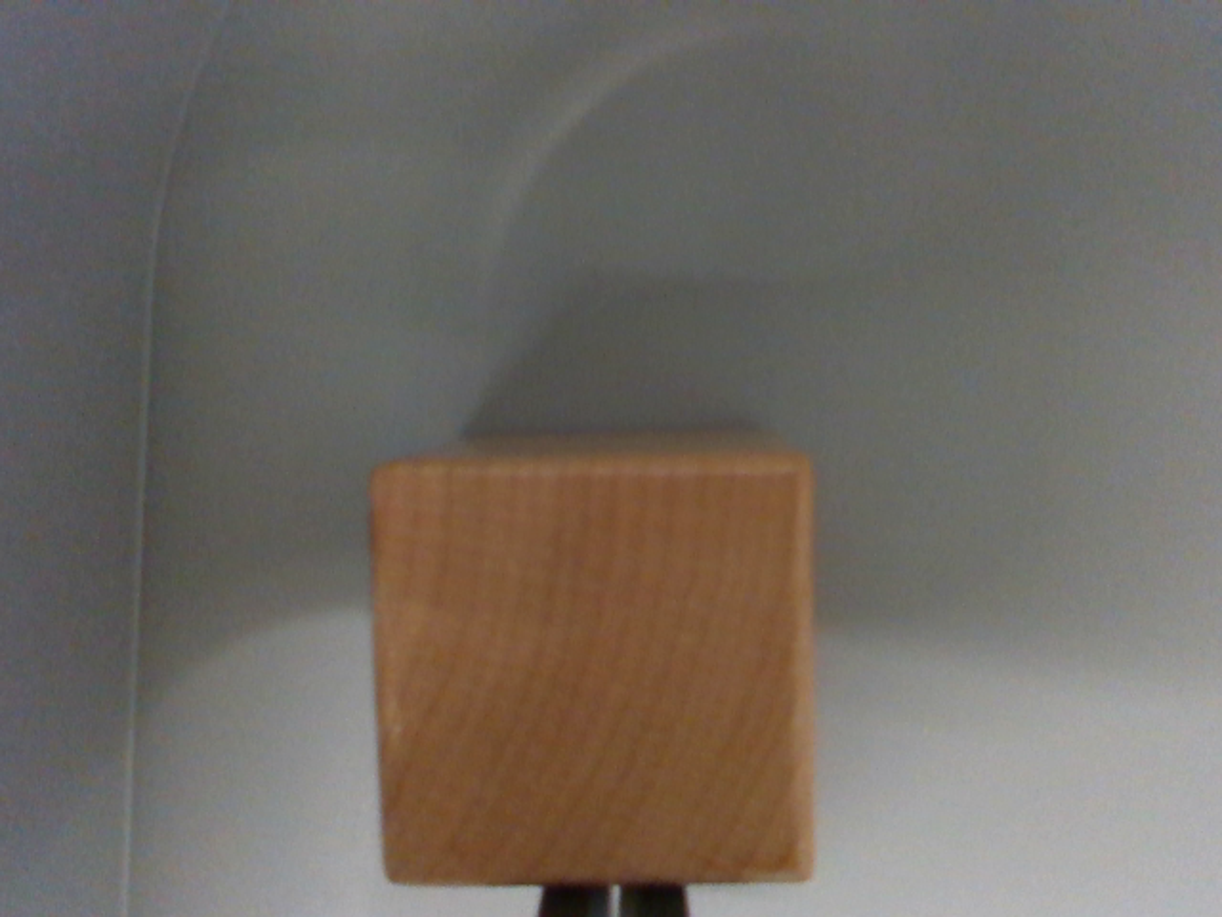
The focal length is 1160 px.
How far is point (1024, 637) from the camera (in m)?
0.16
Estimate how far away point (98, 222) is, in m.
0.16
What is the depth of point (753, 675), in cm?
11.4
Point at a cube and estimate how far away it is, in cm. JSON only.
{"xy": [596, 621], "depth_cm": 11.4}
